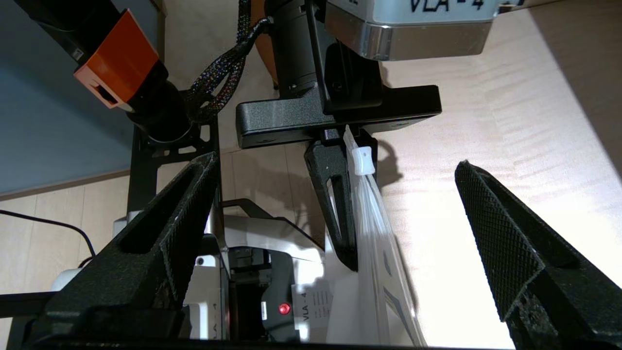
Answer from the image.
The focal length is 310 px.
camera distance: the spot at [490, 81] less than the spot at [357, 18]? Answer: no
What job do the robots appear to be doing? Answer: They seem to be handling a clear plastic slider bag, perhaps to open or close it.
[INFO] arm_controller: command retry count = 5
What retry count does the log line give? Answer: The log line gives a command retry count of 5.
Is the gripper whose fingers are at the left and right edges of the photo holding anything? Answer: No, its fingers are spread apart with nothing gripped between them.
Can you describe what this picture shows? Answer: Between the dark, textured fingers at the edges of the view, another black robot gripper is at a clear plastic bag with a small whitish slider, with a pale surface and other robot equipment around it.
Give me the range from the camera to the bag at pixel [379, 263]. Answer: 0.139 metres
